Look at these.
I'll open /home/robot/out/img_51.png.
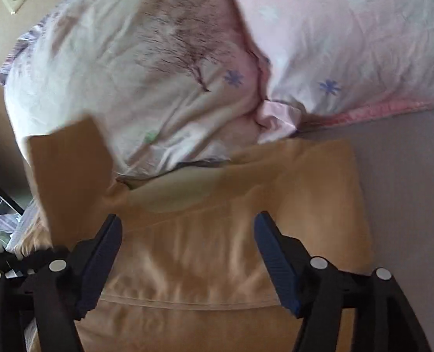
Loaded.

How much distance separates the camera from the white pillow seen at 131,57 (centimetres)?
24.3

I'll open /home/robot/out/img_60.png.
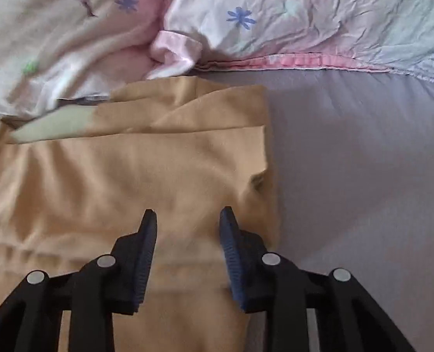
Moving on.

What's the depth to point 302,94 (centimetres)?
17.7

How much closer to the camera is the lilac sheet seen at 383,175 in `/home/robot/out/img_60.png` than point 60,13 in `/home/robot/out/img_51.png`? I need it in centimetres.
9.4

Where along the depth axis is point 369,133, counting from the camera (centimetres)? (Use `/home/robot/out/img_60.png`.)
14.9

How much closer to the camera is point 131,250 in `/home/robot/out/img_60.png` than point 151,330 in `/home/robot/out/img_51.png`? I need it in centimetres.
10.6

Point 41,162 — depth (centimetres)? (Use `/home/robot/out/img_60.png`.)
15.6

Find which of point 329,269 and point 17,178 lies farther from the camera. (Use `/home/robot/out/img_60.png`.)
point 17,178

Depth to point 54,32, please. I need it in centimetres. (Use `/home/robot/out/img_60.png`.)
16.9

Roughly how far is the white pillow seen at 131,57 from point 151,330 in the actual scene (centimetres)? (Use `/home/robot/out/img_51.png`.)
29.6

